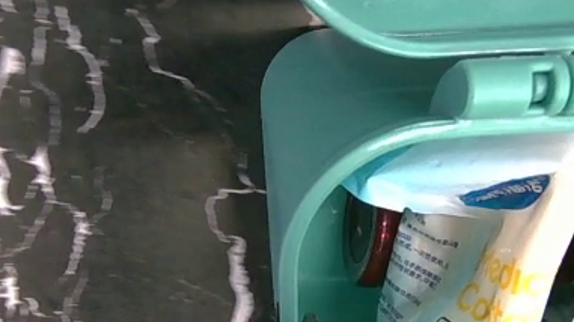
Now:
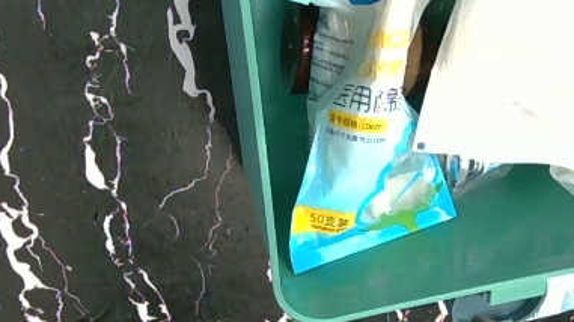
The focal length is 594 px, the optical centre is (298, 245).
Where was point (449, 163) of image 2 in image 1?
out of view
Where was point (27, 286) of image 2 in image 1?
out of view
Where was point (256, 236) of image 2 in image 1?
out of view
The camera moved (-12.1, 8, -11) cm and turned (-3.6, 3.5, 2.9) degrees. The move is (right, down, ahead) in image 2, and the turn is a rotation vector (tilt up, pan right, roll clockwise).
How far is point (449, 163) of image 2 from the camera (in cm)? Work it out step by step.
Match in image 1: out of view, so can't triangulate
Depth ≈ 29.9 cm
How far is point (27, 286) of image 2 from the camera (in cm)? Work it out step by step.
Match in image 1: out of view, so can't triangulate
Depth ≈ 34.9 cm
